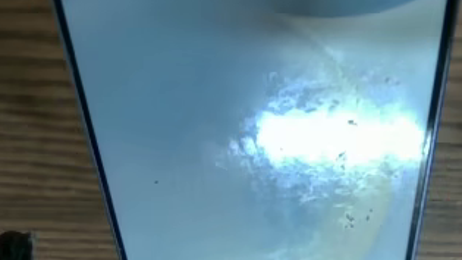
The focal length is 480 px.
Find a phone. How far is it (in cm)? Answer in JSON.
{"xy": [257, 2], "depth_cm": 9.0}
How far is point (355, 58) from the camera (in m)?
0.096
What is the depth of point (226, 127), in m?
0.104
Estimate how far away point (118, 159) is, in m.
0.110
